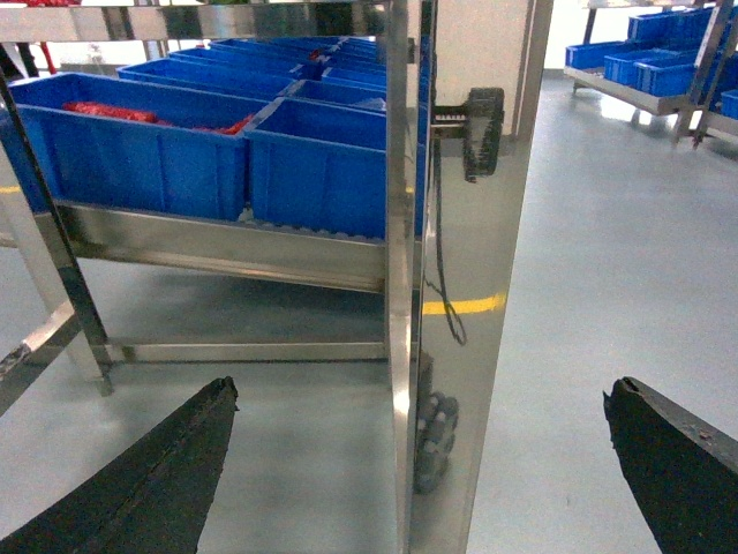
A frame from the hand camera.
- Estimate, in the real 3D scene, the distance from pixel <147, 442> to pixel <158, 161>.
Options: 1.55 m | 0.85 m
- 0.85 m
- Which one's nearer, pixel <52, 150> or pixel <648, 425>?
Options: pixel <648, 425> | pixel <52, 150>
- pixel <648, 425>
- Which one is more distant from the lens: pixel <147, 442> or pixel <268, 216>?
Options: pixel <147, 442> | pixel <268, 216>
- pixel <268, 216>
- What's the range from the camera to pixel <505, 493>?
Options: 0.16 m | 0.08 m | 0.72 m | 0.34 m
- 0.72 m
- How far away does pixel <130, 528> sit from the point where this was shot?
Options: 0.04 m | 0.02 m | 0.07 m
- 0.07 m
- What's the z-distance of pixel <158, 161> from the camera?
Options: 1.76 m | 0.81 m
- 0.81 m
